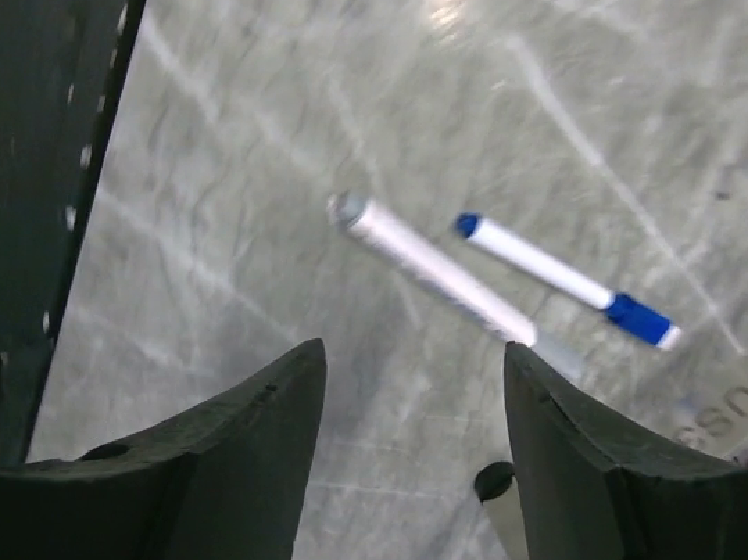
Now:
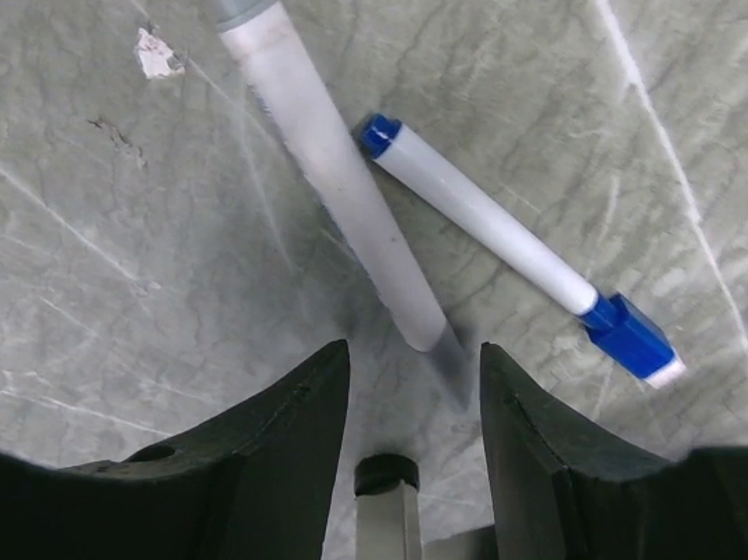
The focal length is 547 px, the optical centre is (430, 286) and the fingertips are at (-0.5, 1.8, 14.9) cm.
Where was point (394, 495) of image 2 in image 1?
[510, 496]
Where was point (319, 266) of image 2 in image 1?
[436, 320]
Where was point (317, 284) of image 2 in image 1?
[436, 333]
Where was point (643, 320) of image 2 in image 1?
[644, 306]
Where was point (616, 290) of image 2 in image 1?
[622, 290]
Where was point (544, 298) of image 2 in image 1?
[579, 305]
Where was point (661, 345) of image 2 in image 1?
[662, 319]
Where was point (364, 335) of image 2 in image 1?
[470, 362]
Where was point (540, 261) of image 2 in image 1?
[573, 278]
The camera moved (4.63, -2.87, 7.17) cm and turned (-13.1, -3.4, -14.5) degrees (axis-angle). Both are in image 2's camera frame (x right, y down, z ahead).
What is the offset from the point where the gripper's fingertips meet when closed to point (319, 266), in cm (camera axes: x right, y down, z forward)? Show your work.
In image 1: (436, 320)
Lens distortion: small
Without the rotation = (436, 320) rotated by (13.1, 3.4, 14.5) degrees = (476, 200)
Disparity in x = 476 - 319 = 157 px
Pixels from centre = 476 - 430 = 46 px
Depth = (focal length * move right - pixels from centre * move ahead) / disparity = (547 * 4.63 - 46 * 7.17) / 157 = (2532.61 - 329.82) / 157 = 2202.79 / 157 = 14.0 cm
Right of the camera = (x - centre x) * depth / focal length = (319 - 430) * 14.0 / 547 = -2.8 cm
Down from the camera = (y - centre y) * depth / focal length = (266 - 286) * 14.0 / 547 = -0.5 cm
Offset = (right, down, depth) - fingertips = (-2.8, -0.5, 14.0) - (-0.5, 1.8, 14.9) = (-2.3, -2.3, -0.9) cm
If I closed now, would that point be between the fingertips? no
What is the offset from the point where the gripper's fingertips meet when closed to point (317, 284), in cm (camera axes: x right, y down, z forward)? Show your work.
In image 1: (436, 333)
Lens distortion: small
Without the rotation = (436, 333) rotated by (13.1, 3.4, 14.5) degrees = (472, 213)
Disparity in x = 472 - 317 = 155 px
Pixels from centre = 472 - 430 = 42 px
Depth = (focal length * move right - pixels from centre * move ahead) / disparity = (547 * 4.63 - 42 * 7.17) / 155 = (2532.61 - 301.14) / 155 = 2231.47 / 155 = 14.4 cm
Right of the camera = (x - centre x) * depth / focal length = (317 - 430) * 14.4 / 547 = -3.0 cm
Down from the camera = (y - centre y) * depth / focal length = (284 - 286) * 14.4 / 547 = -0.1 cm
Offset = (right, down, depth) - fingertips = (-3.0, -0.1, 14.4) - (-0.5, 1.8, 14.9) = (-2.5, -1.9, -0.5) cm
If I closed now, would that point be between the fingertips? maybe
